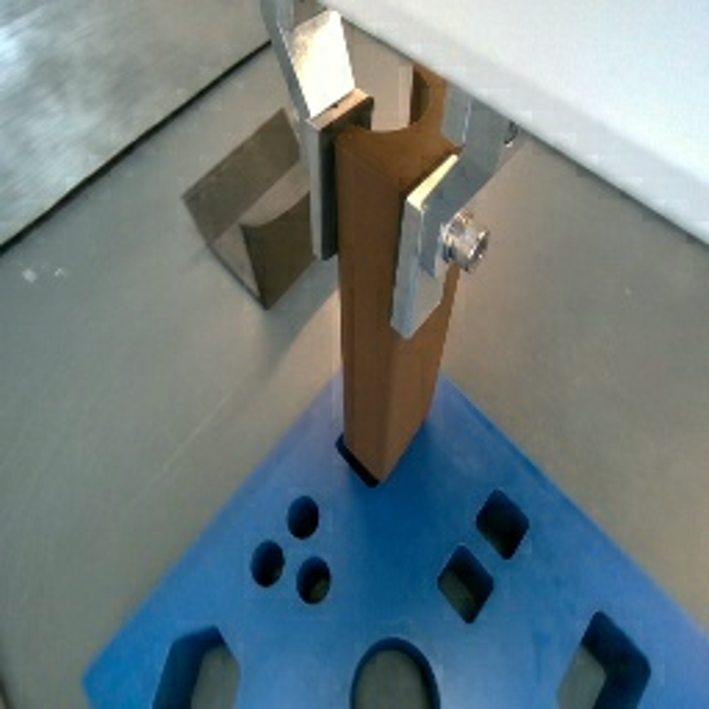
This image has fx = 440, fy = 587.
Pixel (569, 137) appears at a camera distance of 6.8 centimetres.
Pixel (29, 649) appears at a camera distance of 27.0 centimetres.
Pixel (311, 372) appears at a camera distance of 33.8 centimetres.
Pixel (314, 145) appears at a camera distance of 13.0 centimetres.
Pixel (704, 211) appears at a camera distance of 6.1 centimetres.
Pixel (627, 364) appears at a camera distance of 32.5 centimetres.
